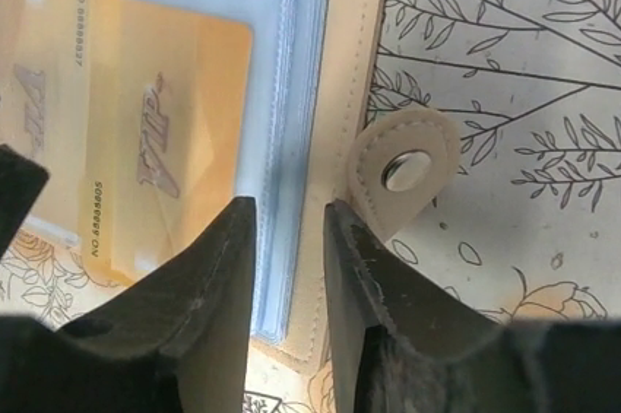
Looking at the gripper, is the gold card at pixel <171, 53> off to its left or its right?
left
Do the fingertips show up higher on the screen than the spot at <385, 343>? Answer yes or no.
Yes.
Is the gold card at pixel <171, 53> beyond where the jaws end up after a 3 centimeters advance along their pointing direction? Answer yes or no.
Yes.
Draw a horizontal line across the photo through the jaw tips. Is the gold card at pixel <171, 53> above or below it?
Above.
